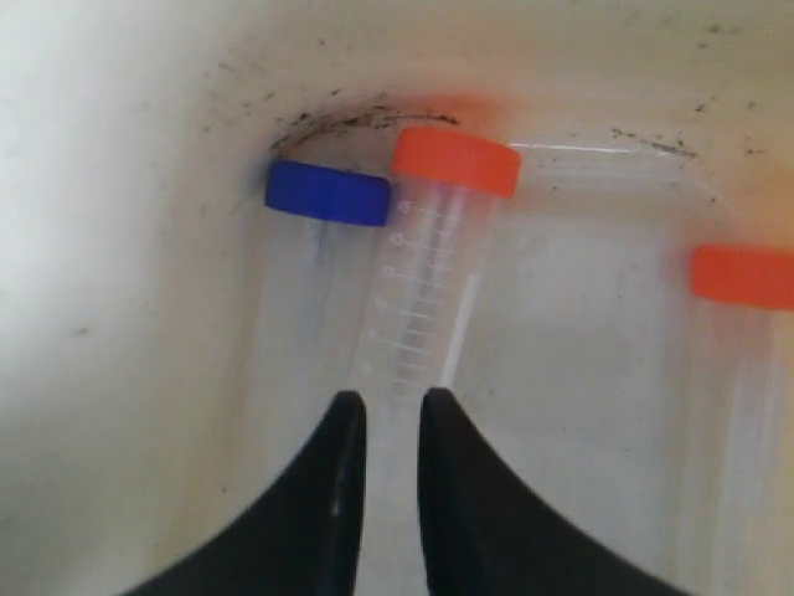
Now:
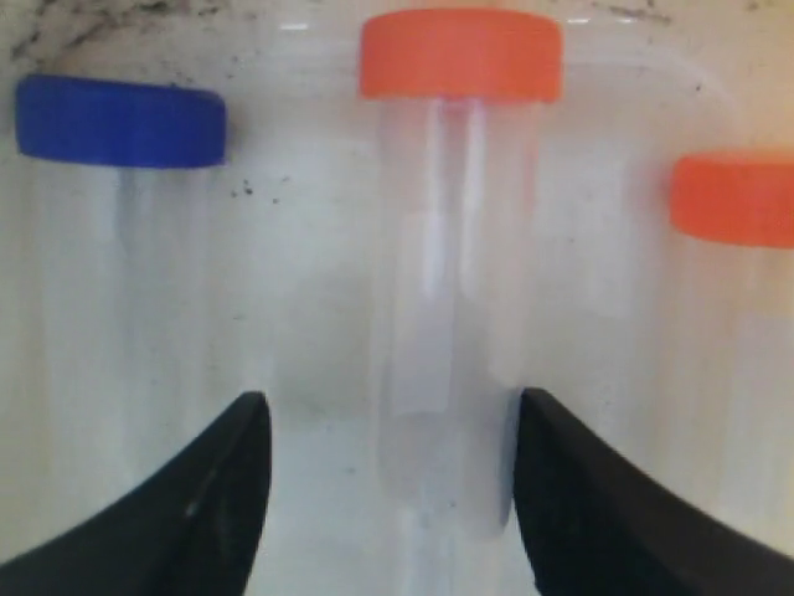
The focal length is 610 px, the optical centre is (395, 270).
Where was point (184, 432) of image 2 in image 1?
[314, 405]
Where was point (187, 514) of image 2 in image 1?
on the gripper
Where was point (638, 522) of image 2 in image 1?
on the gripper
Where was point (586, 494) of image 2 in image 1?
on the gripper
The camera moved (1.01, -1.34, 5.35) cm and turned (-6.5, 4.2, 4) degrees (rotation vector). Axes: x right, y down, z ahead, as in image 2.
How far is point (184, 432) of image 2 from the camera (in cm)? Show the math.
Same point in image 1: (314, 405)
Lens distortion: small
Without the rotation = (314, 405) rotated by (6.5, -4.2, -4) degrees = (277, 342)
Disparity in x = 277 - 184 = 93 px
Pixels from centre = 277 - 395 = -118 px
Depth = (focal length × move right - pixels from centre × move ahead) / disparity = (610 × 1.01 - (-118) × 5.35) / 93 = (616.1 - (-631.3)) / 93 = 1247.4 / 93 = 13.4 cm
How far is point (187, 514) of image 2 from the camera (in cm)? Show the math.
Same point in image 1: it moves with the camera, so can't triangulate
Estimated depth ≈ 7.5 cm
